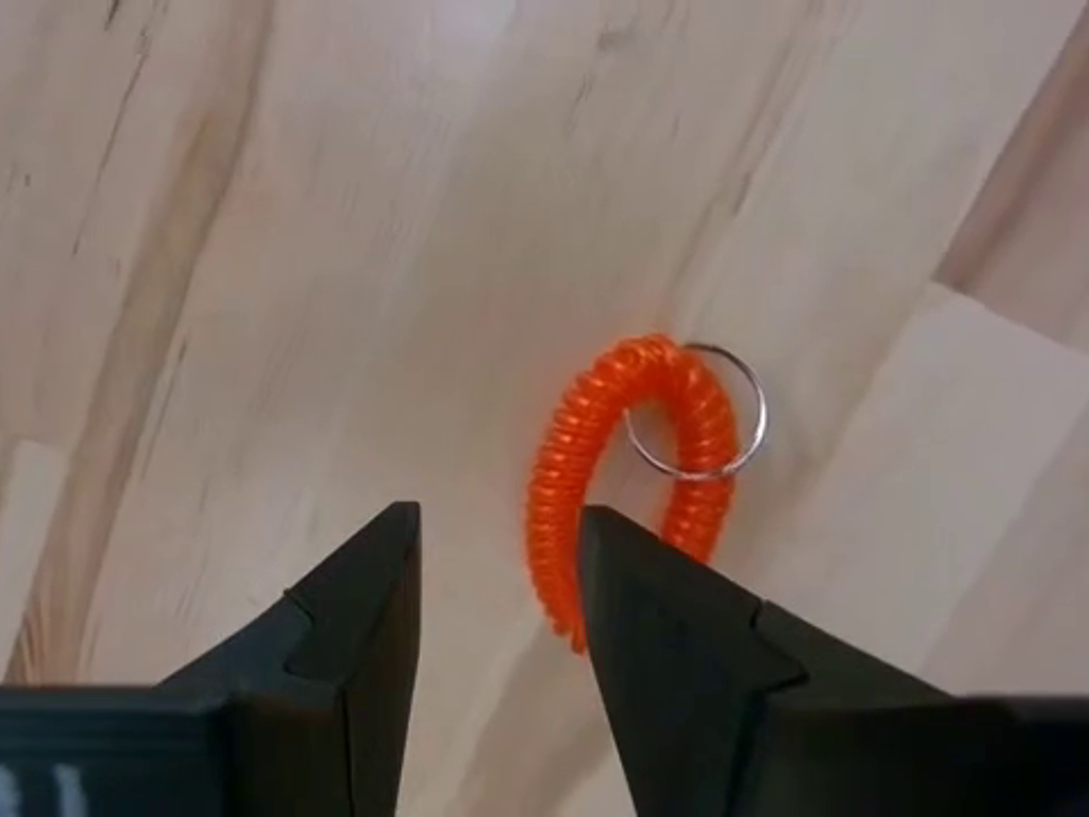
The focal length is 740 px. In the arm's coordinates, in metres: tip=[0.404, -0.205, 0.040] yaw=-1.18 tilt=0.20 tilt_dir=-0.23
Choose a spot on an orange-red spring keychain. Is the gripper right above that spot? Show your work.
Orange-red spring keychain: pixel (631, 473)
Where the gripper would land: (480, 487)
Error right in the picture ≈ 0.028 m
Error up in the picture ≈ 0.003 m
Picture right, in the arm's axes = (cos(yaw), sin(yaw)) = (cos(-1.18), sin(-1.18)) = (0.381, -0.925)
Picture up, in the arm's axes = (-sin(yaw), cos(yaw)) = (0.925, 0.381)
Move = error right × picture right + error up × picture up = 0.028 × (0.381, -0.925) + 0.003 × (0.925, 0.381) = (0.013, -0.025) m
Target = tip + move = (0.404, -0.205) + (0.013, -0.025) = (0.417, -0.230) m
Length of the move = √(0.013² + (-0.025)²) = 0.028 m
Lined up (within 0.02 m)? 0.028 ≥ 0.02, so no
